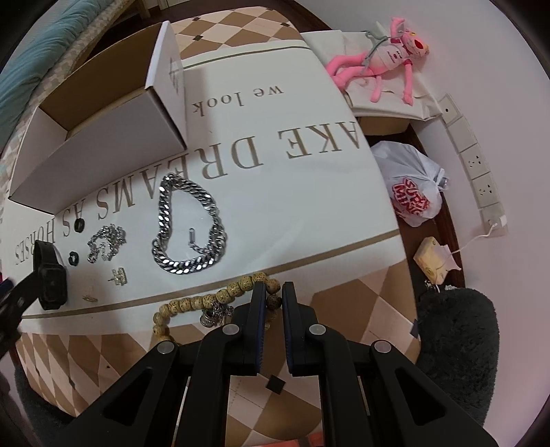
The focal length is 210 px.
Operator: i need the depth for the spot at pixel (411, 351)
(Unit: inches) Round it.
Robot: 5 inches.
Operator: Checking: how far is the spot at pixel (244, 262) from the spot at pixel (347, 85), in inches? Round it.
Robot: 22 inches.
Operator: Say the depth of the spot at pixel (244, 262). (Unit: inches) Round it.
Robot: 5 inches.
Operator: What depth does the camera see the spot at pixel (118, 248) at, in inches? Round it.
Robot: 5 inches.
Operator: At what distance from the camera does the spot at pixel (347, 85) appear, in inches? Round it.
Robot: 18 inches.
